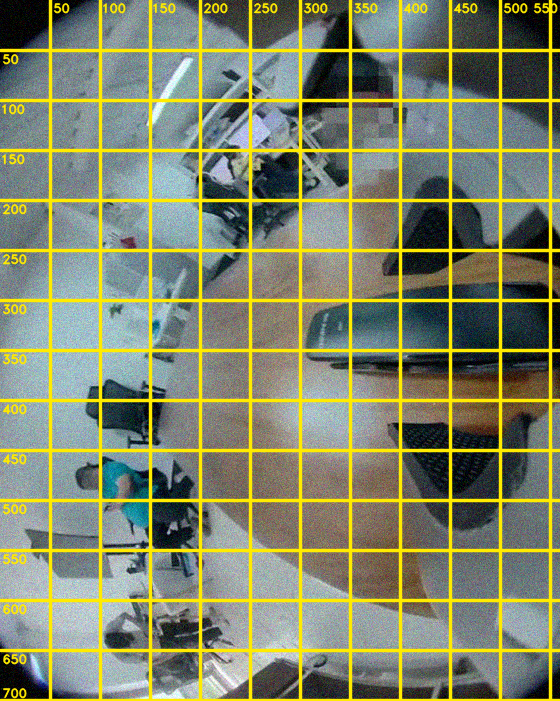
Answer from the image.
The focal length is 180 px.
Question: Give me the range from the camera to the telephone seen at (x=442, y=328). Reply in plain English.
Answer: It's 0.075 m away.

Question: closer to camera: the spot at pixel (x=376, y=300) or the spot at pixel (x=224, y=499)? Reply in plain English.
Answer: It looks like the spot at pixel (x=376, y=300) is nearer.

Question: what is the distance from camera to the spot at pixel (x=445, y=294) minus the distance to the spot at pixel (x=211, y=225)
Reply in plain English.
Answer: Looks like -2.290 m.

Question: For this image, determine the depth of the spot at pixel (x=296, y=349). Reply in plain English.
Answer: Its depth is about 0.217 m.

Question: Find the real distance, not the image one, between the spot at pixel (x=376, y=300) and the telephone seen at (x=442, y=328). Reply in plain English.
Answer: Around 0.044 m, point to point.

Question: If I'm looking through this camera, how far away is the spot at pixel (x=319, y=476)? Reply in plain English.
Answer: 0.141 m or so.

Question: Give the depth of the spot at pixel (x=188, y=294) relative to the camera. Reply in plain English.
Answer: Depth: 1.740 m.

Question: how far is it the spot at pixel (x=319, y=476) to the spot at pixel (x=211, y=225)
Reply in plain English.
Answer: About 3.164 m, straight-line.

